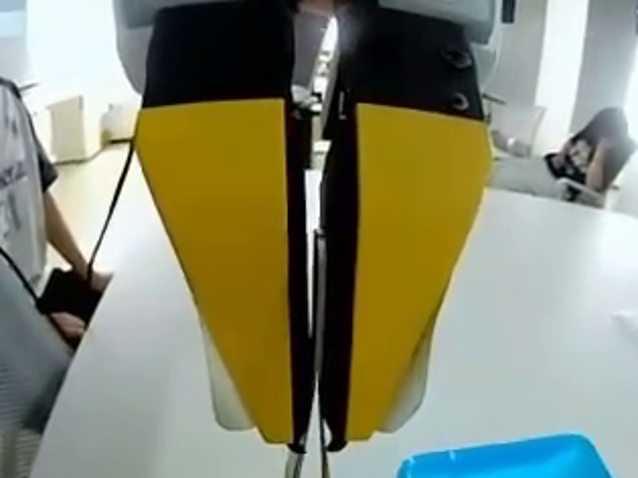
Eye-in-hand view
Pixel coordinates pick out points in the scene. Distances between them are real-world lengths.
Work out how far the spot at pixel (197, 410) is from the spot at pixel (468, 442). No need to be exact. -> ~18 cm
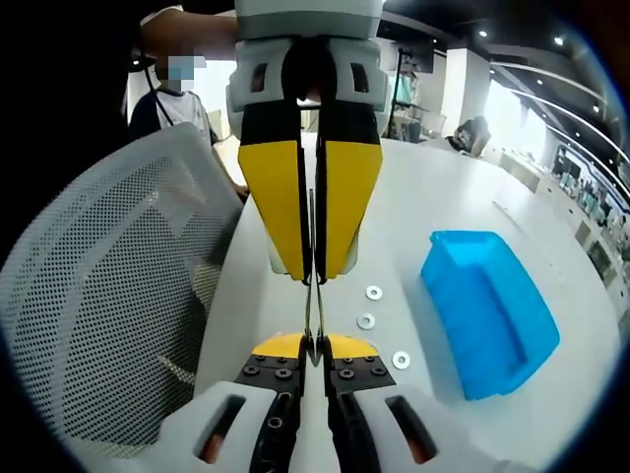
Work out how far the spot at pixel (234, 96) is from the spot at pixel (358, 378). No need to be exact. -> ~12 cm
